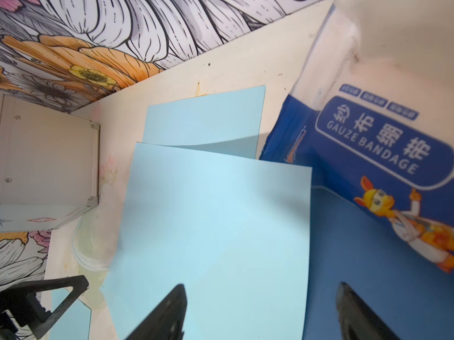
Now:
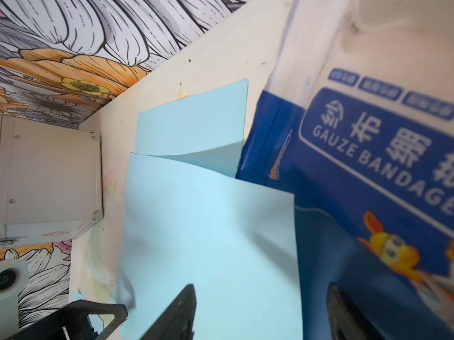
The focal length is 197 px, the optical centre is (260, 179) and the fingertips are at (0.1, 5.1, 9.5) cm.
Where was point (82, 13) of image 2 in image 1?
[116, 11]
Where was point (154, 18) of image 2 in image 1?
[181, 25]
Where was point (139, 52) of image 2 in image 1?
[158, 51]
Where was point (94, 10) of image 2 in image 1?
[129, 11]
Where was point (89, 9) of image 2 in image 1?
[125, 9]
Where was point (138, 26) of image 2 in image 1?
[165, 29]
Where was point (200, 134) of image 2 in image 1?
[216, 127]
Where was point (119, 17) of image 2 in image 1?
[150, 20]
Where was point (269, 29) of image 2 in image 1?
[286, 48]
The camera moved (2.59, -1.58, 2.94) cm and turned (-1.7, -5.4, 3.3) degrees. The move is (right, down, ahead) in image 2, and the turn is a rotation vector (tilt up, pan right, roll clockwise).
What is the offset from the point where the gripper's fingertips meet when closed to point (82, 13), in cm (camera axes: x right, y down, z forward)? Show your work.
Same point in image 1: (116, 11)
Lens distortion: small
Corrected for the turn = (116, 11) rotated by (1.7, 5.4, -3.3) degrees = (131, 20)
Parallax in x = 131 − 82 = 49 px
Pixels from centre = 131 − 260 = -129 px
Depth = (focal length × move right − pixels from centre × move ahead) / parallax = (197 × 2.59 − (-129) × 2.94) / 49 = (510.23 − (-379.26)) / 49 = 889.49 / 49 = 18.2 cm
Right of the camera ≈ -16.5 cm
Down from the camera ≈ -14.4 cm
Offset = (right, down, depth) − fingertips = (-16.5, -14.4, 18.2) − (0.1, 5.1, 9.5) = (-16.6, -19.5, 8.7) cm
Between the fingers? no
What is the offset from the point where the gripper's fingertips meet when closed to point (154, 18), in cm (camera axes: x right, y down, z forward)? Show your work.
Same point in image 1: (181, 25)
Lens distortion: small
Corrected for the turn = (181, 25) rotated by (1.7, 5.4, -3.3) degrees = (192, 25)
Parallax in x = 192 − 154 = 38 px
Pixels from centre = 192 − 260 = -68 px
Depth = (focal length × move right − pixels from centre × move ahead) / parallax = (197 × 2.59 − (-68) × 2.94) / 38 = (510.23 − (-199.92)) / 38 = 710.15 / 38 = 18.7 cm
Right of the camera ≈ -10.1 cm
Down from the camera ≈ -14.3 cm
Offset = (right, down, depth) − fingertips = (-10.1, -14.3, 18.7) − (0.1, 5.1, 9.5) = (-10.2, -19.4, 9.2) cm
Between the fingers? no
